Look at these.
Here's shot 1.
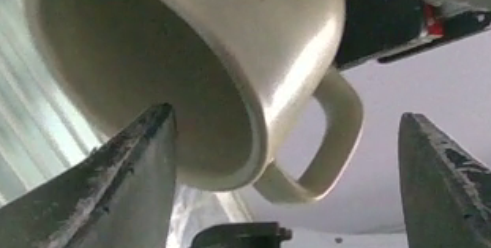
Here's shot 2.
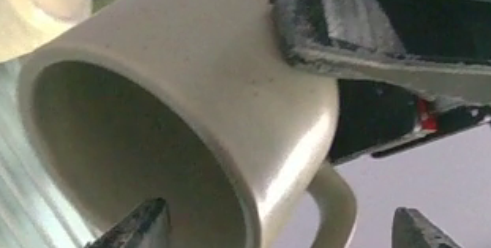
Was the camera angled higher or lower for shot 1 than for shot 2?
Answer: lower
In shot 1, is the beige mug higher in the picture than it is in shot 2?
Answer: yes
